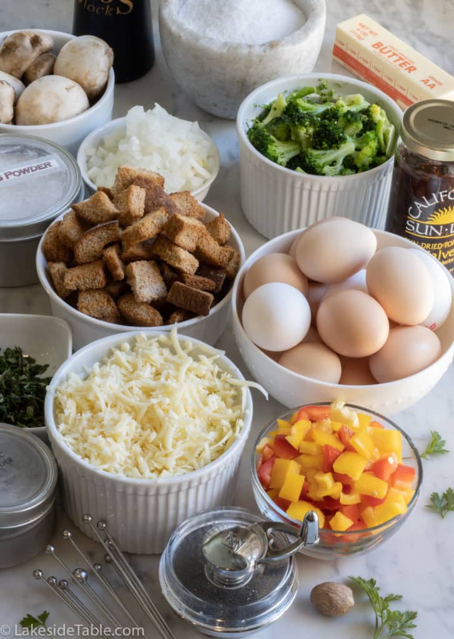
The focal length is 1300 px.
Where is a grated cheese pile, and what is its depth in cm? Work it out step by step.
Position in the image: (152, 409)
Endpoints: (55, 419), (243, 400)
Apparent size = sqrt((243 - 55)**2 + (419 - 400)**2) = 189 px
Real size ~ 12.2 cm
Distance = focal length * real size / apparent size = 1300 * 12.2 / 189 = 83.9 cm
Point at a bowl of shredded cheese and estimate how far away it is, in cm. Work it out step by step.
Position in the image: (146, 432)
Endpoints: (112, 532), (183, 337)
Apparent size = sqrt((183 - 112)**2 + (532 - 337)**2) = 208 px
Real size ~ 13.3 cm
Distance = focal length * real size / apparent size = 1300 * 13.3 / 208 = 83.1 cm
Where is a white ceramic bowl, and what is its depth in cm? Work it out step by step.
Position in the image: (140, 497)
Endpoints: (47, 401), (196, 512)
Apparent size = sqrt((196 - 47)**2 + (512 - 401)**2) = 186 px
Real size ~ 11.8 cm
Distance = focal length * real size / apparent size = 1300 * 11.8 / 186 = 82.5 cm
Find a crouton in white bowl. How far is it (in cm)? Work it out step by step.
Position in the image: (140, 265)
Endpoints: (36, 265), (240, 265)
Apparent size = 240 - 36 = 204 px
Real size ~ 14.6 cm
Distance = focal length * real size / apparent size = 1300 * 14.6 / 204 = 93.0 cm
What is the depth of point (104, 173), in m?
1.04
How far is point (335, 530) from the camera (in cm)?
79.8
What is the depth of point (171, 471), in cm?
81.1
